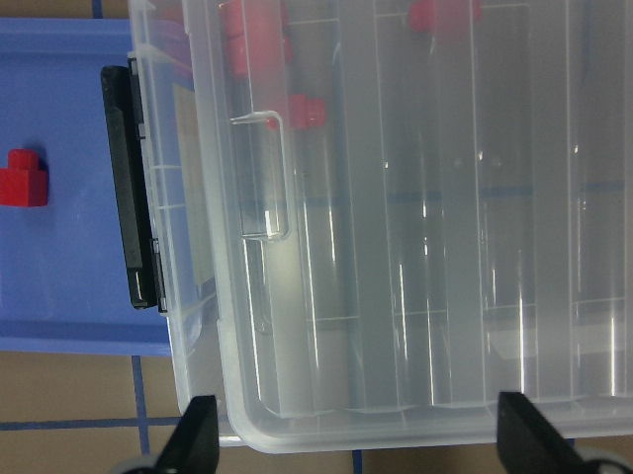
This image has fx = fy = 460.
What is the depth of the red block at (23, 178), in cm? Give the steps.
Actual size: about 5.8 cm
Edge pixels: (23, 149), (23, 206)
Apparent size = 206 - 149 = 57 px
Distance = focal length * actual size / apparent size = 460 * 5.8 / 57 = 46.8 cm
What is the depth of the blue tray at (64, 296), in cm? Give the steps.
Actual size: about 33.2 cm
Edge pixels: (85, 20), (85, 352)
Apparent size = 352 - 20 = 332 px
Distance = focal length * actual size / apparent size = 460 * 33.2 / 332 = 46.0 cm
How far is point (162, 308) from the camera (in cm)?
33.0
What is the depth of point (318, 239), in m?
0.48
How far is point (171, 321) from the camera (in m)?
0.33
